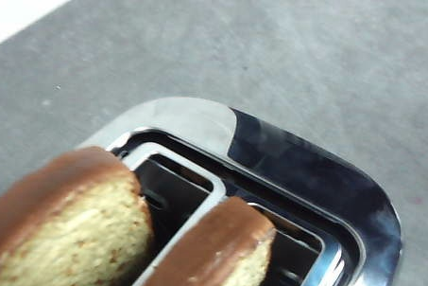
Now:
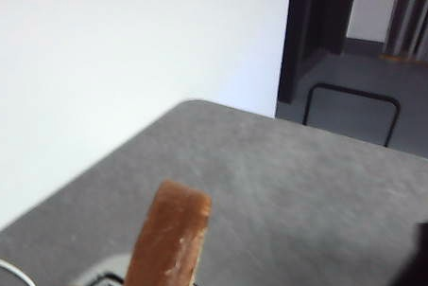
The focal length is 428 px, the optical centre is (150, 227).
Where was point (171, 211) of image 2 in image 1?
moved
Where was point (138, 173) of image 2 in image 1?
[137, 15]
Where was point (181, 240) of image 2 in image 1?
moved
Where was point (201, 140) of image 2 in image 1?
out of view
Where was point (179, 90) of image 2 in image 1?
out of view
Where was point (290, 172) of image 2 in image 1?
[354, 26]
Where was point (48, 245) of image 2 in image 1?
[7, 112]
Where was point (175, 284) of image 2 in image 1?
moved
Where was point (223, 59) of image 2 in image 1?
out of view
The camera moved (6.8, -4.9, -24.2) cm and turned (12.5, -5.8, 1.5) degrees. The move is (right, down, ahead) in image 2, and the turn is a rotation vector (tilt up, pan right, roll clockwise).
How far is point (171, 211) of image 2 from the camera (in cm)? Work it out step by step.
In image 1: it moved, so can't triangulate
Estimated depth ≈ 11.2 cm
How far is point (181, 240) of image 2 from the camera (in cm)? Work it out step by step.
In image 1: it moved, so can't triangulate
Estimated depth ≈ 10.4 cm
